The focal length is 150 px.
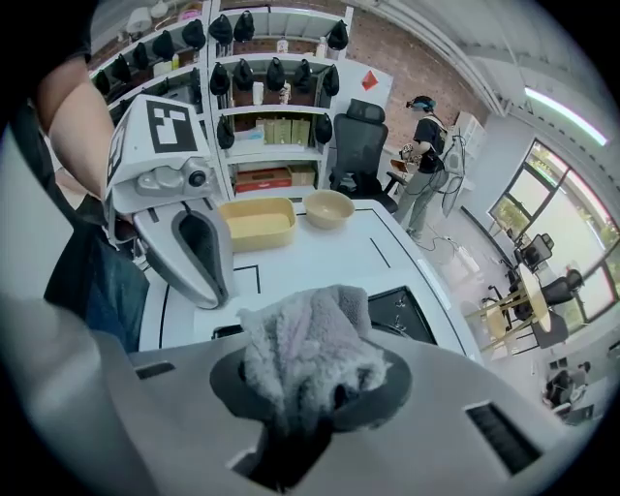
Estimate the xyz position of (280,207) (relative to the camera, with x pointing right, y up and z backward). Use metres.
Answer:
(-0.078, 0.100, -0.334)

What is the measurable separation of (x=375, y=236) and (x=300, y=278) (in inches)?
8.38

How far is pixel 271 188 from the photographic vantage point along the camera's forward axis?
1696mm

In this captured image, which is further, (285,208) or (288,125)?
(288,125)

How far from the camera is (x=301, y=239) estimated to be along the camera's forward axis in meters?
0.31

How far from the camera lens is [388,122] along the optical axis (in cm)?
165.9

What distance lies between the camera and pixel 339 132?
1021 mm

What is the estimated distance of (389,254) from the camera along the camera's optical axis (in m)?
0.31

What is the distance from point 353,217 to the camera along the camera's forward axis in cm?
38.5

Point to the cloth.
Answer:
[304,348]

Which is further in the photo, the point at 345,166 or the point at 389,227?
the point at 345,166

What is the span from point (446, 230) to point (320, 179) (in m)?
2.22

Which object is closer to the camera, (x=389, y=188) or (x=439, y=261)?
(x=389, y=188)

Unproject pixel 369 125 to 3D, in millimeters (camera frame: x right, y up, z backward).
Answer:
(494, 1099, -1015)

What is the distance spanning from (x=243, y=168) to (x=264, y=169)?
28.3 centimetres

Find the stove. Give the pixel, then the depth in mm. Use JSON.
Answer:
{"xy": [412, 308], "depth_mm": 149}

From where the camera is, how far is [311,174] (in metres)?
1.71

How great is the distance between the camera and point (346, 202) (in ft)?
1.15

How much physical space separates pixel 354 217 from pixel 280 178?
157.0cm

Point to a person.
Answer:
(426, 145)
